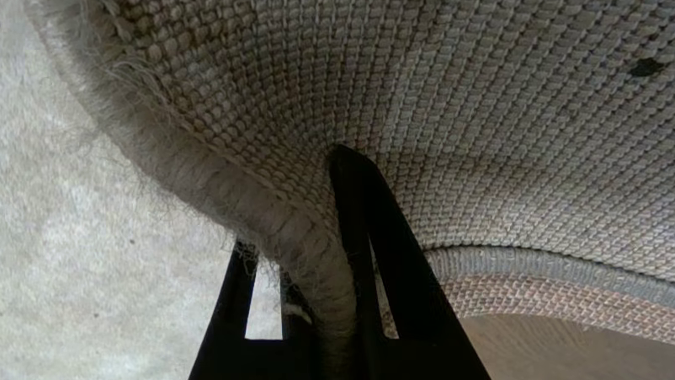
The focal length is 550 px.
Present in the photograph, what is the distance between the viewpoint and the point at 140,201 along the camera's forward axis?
29.0 centimetres

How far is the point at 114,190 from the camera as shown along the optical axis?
28.3cm

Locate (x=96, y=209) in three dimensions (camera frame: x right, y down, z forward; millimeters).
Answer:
(-135, 11, 294)

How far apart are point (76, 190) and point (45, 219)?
0.120ft

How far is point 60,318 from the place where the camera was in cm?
39.0

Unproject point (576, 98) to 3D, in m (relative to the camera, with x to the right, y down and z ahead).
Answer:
(0.072, -0.028, 0.177)

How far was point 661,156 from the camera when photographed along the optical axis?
198mm

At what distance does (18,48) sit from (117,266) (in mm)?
169

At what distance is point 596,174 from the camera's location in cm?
19.6

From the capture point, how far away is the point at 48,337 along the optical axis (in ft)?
1.36

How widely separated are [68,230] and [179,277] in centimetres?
8.0

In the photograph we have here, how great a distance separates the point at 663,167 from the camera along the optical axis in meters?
0.20

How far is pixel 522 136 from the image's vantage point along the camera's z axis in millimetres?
183

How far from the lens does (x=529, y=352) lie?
45.6 centimetres

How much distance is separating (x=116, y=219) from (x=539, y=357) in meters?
0.35

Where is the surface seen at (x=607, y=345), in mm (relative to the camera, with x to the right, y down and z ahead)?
(211, 123, 458)
